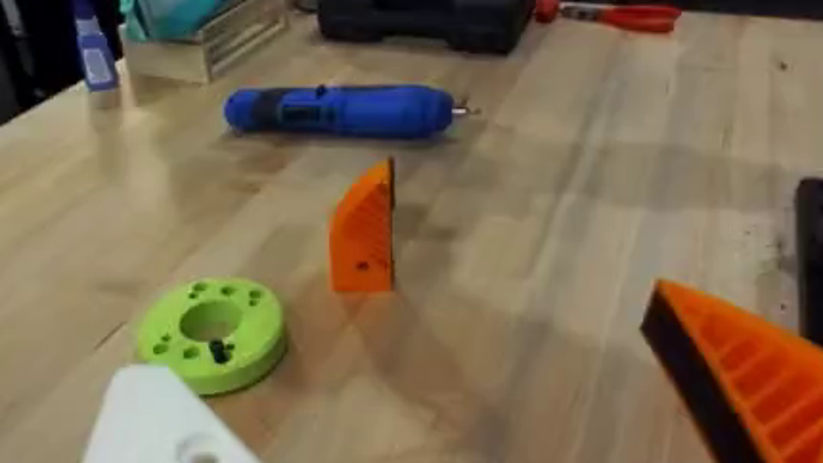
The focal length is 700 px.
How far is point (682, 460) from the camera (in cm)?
34.9
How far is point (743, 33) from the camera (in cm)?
78.8
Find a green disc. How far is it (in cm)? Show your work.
Position in the image: (213, 343)
Edge pixels: (139, 346), (283, 326)
Span in the image = sqrt((283 - 139)^2 + (346 - 326)^2) = 145 px
Actual span: about 8.5 cm
Depth = focal length * actual span / span in the image = 700 * 8.5 / 145 = 41.0 cm
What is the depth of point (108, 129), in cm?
68.9
